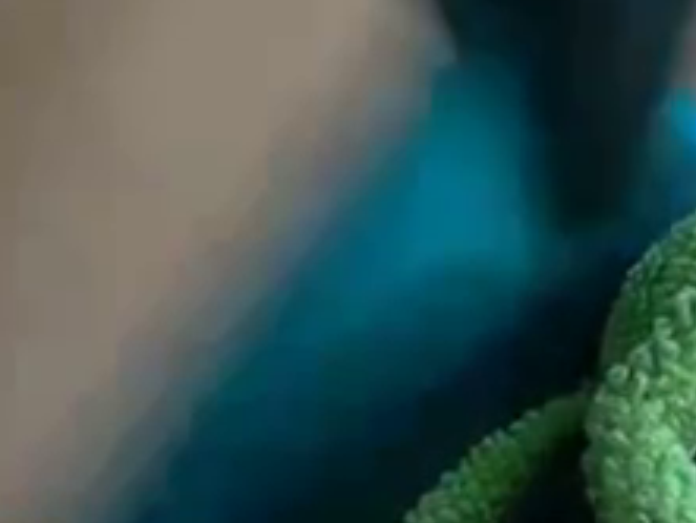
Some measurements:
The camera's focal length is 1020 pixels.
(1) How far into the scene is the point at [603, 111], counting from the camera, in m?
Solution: about 0.100 m
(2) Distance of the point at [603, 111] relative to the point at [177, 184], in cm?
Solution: about 8.4 cm
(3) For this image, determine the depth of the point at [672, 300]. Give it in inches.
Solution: about 3.5 in
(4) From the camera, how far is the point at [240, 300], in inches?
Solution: about 6.5 in
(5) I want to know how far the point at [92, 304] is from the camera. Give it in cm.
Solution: about 16.2 cm
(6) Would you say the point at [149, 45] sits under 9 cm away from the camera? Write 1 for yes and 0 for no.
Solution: 0
